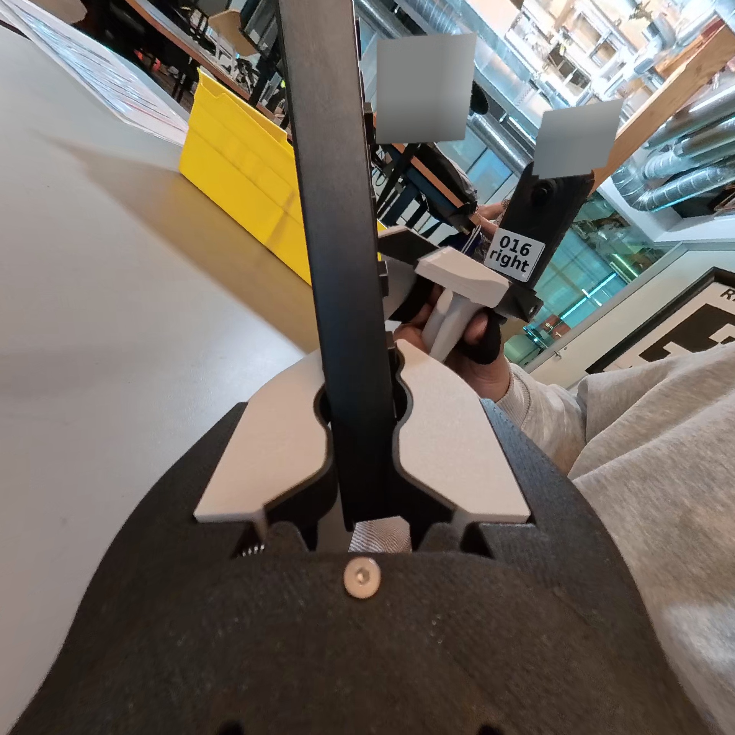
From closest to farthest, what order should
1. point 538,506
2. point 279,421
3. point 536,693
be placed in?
point 536,693 < point 538,506 < point 279,421

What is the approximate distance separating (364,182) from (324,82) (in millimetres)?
26

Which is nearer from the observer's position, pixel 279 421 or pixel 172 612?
pixel 172 612

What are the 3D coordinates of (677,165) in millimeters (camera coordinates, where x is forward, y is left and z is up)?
(2626, -2636, 1720)

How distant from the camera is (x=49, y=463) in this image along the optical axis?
110mm

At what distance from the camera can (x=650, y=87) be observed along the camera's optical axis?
2791 millimetres

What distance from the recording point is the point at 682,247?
303.2cm

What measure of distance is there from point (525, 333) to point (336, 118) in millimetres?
5488

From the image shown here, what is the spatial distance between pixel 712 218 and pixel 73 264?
4606 millimetres

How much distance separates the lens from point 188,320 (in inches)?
8.15

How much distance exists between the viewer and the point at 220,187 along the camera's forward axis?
36.3 cm

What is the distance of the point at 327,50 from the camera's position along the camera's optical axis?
0.259 feet

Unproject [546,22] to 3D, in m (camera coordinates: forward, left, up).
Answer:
(3.175, -1.839, 3.557)

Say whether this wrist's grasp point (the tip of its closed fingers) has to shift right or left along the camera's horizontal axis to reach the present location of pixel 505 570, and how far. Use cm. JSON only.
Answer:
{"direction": "right", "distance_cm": 2.4}

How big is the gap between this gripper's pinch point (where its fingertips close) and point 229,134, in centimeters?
34.2

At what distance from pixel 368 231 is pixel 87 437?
0.441 ft

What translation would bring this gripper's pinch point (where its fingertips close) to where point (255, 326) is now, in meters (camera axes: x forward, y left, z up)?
(0.109, 0.091, 0.025)

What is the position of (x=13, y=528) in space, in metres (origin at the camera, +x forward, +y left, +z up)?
(0.094, 0.107, -0.049)

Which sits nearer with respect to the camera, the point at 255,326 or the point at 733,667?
the point at 733,667

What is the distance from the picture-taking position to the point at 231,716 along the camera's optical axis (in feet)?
0.123

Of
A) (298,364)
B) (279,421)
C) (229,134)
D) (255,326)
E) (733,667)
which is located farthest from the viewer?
(229,134)

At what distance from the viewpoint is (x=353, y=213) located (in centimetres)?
8.5

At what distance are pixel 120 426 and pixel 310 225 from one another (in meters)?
0.122

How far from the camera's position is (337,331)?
3.56 inches

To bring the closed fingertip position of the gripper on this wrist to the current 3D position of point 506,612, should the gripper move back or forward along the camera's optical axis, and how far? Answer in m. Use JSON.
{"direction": "back", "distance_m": 0.098}

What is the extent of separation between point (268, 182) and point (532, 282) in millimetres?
299
